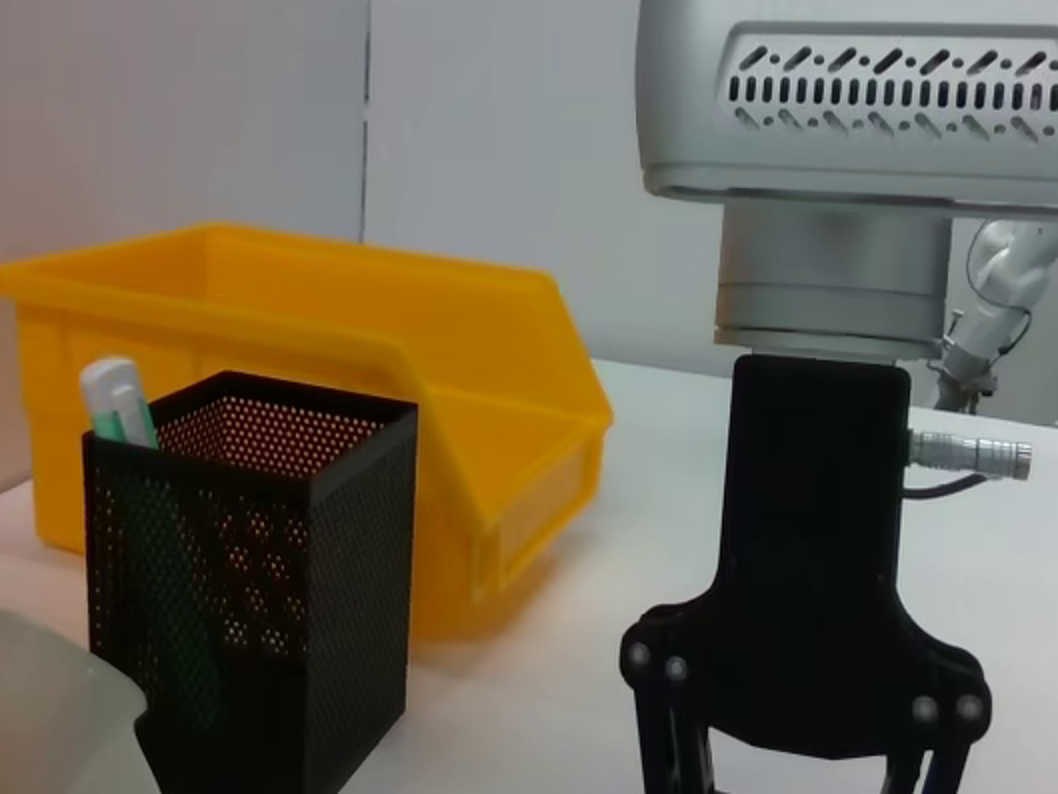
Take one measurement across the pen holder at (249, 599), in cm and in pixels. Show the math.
Actual size ≈ 9.8 cm
Opposite edges: (87, 582), (411, 582)
Size in the image = 411 − 87 = 324 px
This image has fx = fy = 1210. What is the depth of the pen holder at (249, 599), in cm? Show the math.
Distance from the camera = focal length × actual size ÷ size in the image = 1210 × 9.8 ÷ 324 = 36.6 cm
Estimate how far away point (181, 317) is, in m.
0.45
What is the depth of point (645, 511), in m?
0.60
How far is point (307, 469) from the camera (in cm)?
40.4
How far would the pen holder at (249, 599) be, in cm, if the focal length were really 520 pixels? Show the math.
Distance from the camera = focal length × actual size ÷ size in the image = 520 × 9.8 ÷ 324 = 15.7 cm
